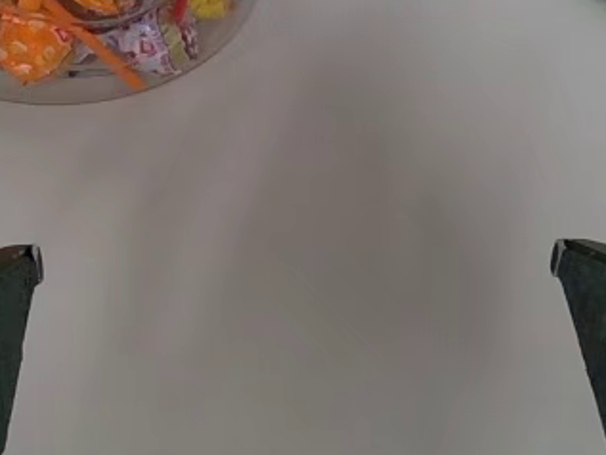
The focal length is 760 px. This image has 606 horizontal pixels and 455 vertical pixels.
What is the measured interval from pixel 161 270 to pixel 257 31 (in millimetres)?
98

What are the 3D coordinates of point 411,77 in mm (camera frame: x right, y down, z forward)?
(36, -50, 251)

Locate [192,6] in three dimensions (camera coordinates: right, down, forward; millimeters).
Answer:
(-33, -65, 219)

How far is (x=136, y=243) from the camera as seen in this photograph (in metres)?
0.201

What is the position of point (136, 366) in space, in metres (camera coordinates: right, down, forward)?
(-0.041, 0.034, 0.180)

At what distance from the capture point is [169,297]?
19.3cm

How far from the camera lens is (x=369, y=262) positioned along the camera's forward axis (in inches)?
8.14

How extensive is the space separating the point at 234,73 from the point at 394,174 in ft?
0.204

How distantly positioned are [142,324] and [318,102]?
9.4cm

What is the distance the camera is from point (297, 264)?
0.204 m

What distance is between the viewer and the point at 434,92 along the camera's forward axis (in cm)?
24.8

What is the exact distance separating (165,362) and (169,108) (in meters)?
0.085

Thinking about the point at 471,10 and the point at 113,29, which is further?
the point at 471,10

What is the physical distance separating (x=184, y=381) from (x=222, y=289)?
0.092 ft

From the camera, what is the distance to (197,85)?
23.6cm

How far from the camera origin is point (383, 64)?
25.3cm

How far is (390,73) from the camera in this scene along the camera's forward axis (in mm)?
251

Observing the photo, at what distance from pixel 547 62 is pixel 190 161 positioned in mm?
132

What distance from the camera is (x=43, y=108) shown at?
22.2 cm

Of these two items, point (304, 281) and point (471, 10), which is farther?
point (471, 10)
